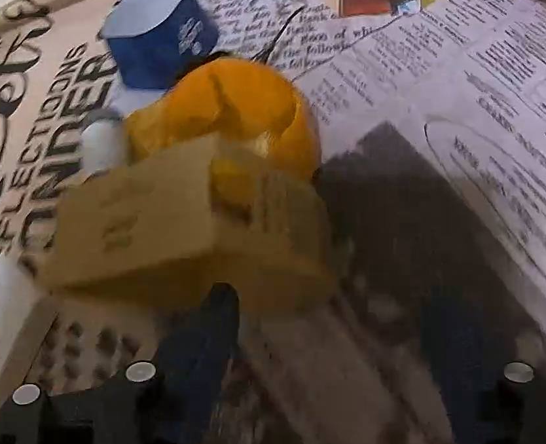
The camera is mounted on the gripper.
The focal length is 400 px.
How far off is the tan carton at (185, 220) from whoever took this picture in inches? 4.5 in
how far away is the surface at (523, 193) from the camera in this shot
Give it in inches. 5.9 in
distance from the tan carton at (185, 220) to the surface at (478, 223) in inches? 4.5 in
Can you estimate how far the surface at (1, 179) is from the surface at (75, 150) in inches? 2.9 in
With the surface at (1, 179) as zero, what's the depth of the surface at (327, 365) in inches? -3.8 in
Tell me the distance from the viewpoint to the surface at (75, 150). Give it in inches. 9.0 in
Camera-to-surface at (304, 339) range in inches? 5.9 in
